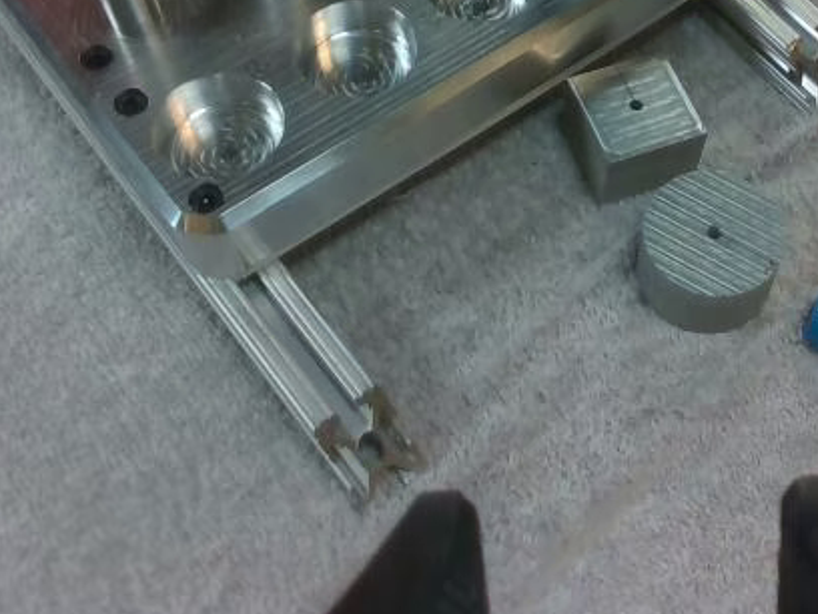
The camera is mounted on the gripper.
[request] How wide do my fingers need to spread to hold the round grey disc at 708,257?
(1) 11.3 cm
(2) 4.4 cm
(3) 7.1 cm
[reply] 2
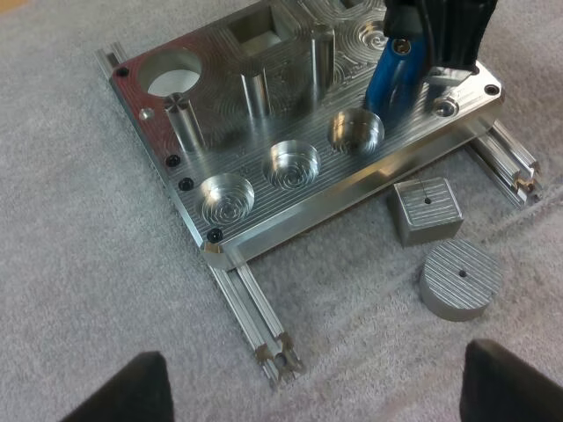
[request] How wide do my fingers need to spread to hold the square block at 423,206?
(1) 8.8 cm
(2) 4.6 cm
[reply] 2
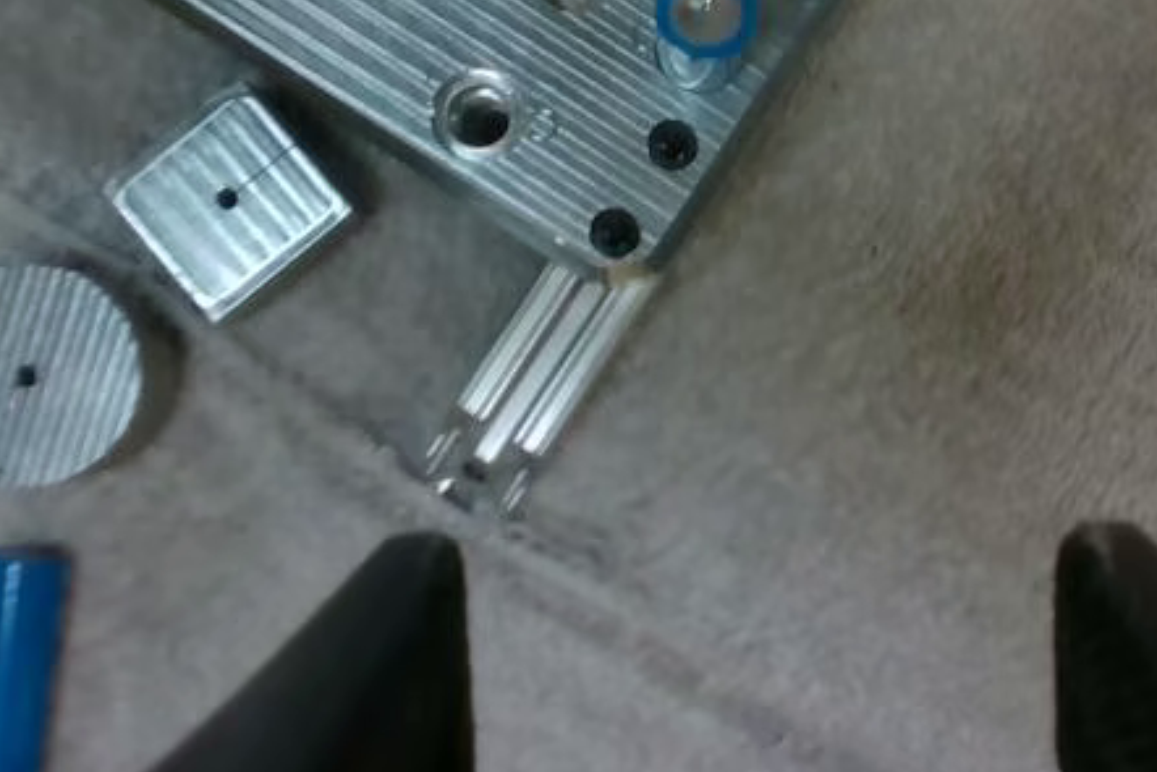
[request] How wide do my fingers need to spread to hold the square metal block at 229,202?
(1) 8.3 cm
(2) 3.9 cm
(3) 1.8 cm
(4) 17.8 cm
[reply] 2
